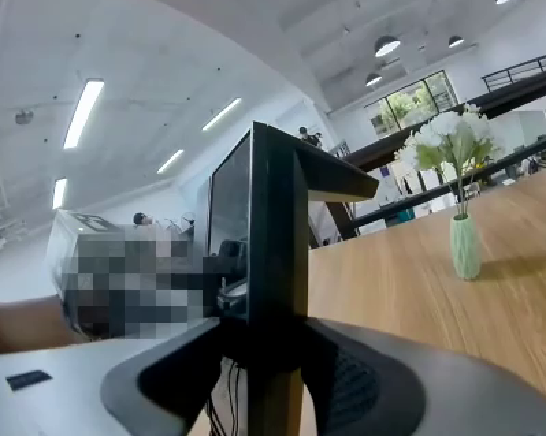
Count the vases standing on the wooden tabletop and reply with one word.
One

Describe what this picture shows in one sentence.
A tilted view from a gripper camera shows a dark upright object in the middle, a wooden table with white flowers in a pale green vase on the right, a partly pixelated area on the left, and a bright room with ceiling lights behind.

is the spot at 274,272 nearer to camera compared to the spot at 137,90
yes

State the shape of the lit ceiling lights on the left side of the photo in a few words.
Long, thin rectangular bars

What is the depth value of the spot at 110,190? Measure in m. Roughly is fine.
Depth: 4.6 metres.

